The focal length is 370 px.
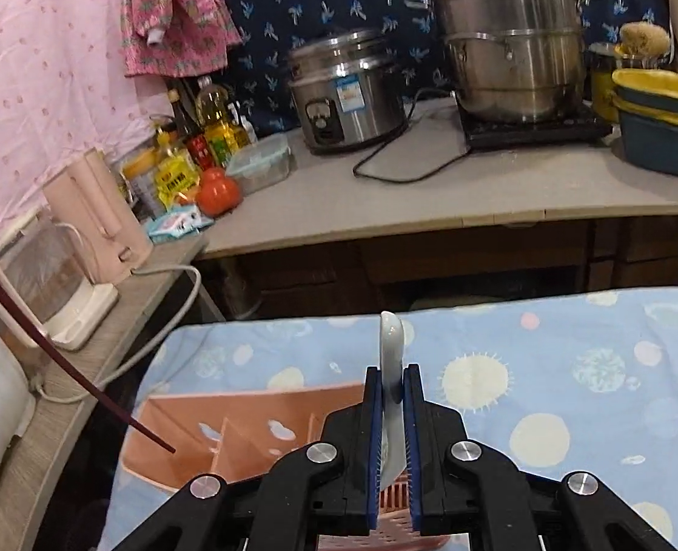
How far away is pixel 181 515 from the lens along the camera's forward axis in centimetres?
5.2

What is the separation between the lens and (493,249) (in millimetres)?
609

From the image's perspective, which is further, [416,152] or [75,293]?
[416,152]

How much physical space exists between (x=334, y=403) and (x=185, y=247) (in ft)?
1.710

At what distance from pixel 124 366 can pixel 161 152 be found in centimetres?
58.4

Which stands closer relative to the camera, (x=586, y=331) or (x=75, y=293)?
(x=586, y=331)

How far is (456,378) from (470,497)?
0.925ft

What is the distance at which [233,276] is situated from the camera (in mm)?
827

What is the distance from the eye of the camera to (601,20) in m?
0.572

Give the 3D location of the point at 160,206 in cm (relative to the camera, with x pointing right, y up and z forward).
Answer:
(-43.6, 16.6, 82.8)

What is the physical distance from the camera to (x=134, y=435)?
208 millimetres

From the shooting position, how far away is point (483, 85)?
0.562 metres

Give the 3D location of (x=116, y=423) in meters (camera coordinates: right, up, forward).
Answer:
(-0.413, -0.258, 0.557)

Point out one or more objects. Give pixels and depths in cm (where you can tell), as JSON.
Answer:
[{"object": "blue dotted tablecloth", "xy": [603, 425], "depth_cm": 23.1}, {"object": "basket", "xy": [244, 442], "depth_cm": 23.0}, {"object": "white ceramic spoon", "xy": [391, 358]}]

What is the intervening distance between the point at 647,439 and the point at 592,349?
10.7 cm

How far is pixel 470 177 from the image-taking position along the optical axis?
560mm

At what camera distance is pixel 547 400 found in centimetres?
27.1

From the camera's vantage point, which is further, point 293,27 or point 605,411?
point 293,27
